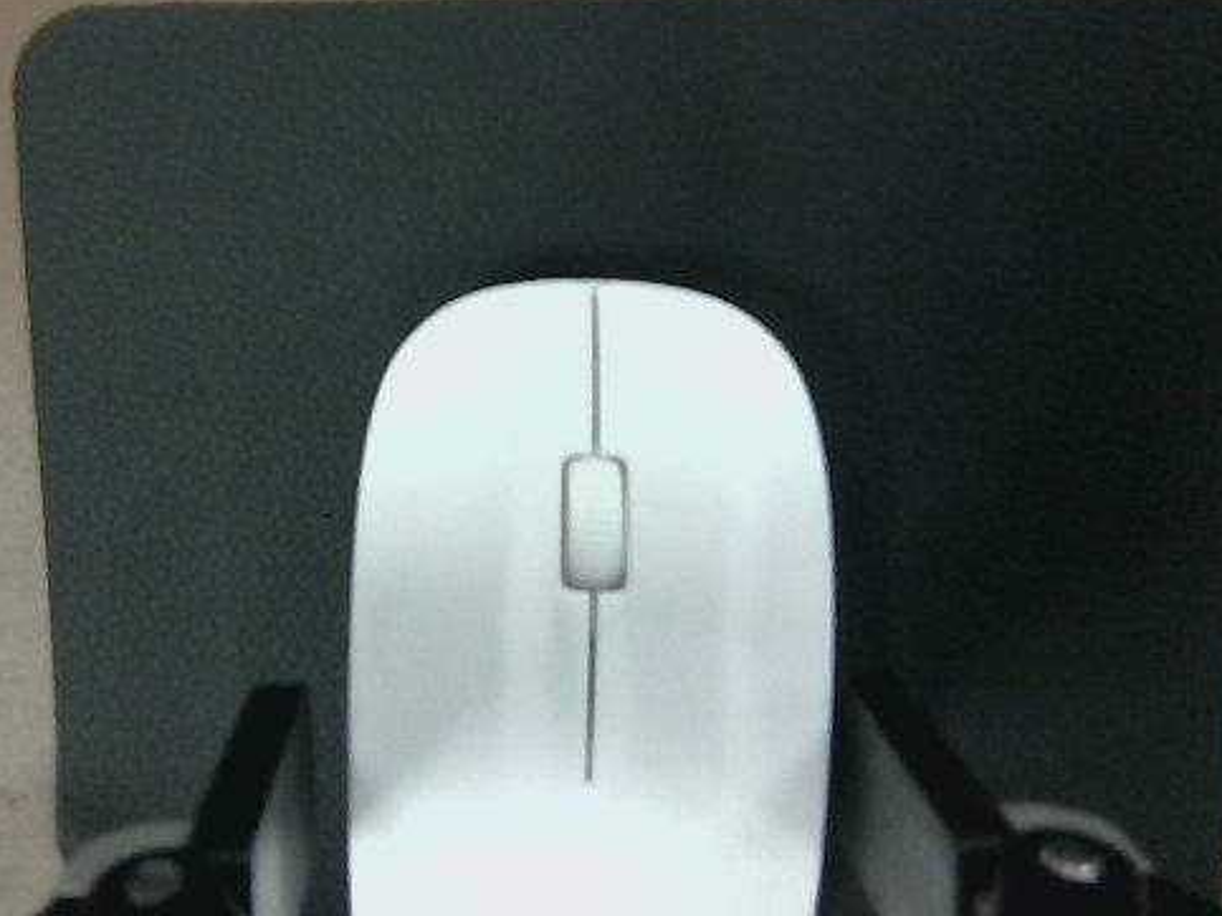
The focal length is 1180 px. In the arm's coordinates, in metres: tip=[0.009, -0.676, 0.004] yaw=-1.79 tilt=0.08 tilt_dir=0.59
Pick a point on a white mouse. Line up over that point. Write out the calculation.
White mouse: pixel (593, 613)
Spot straight below the gripper: (569, 732)
Gap right in the picture ≈ 0.002 m
Gap up in the picture ≈ 0.021 m
Picture right, in the arm's axes = (cos(yaw), sin(yaw)) = (cos(-1.79), sin(-1.79)) = (-0.217, -0.976)
Picture up, in the arm's axes = (-sin(yaw), cos(yaw)) = (0.976, -0.217)
Move = gap right × picture right + gap up × picture up = 0.002 × (-0.217, -0.976) + 0.021 × (0.976, -0.217) = (0.020, -0.007) m
Target = tip + move = (0.009, -0.676) + (0.020, -0.007) = (0.029, -0.683) m
Distance to move = √(0.020² + (-0.007)²) = 0.021 m
Already lined up (within 0.02 m)? 0.021 ≥ 0.02, so no
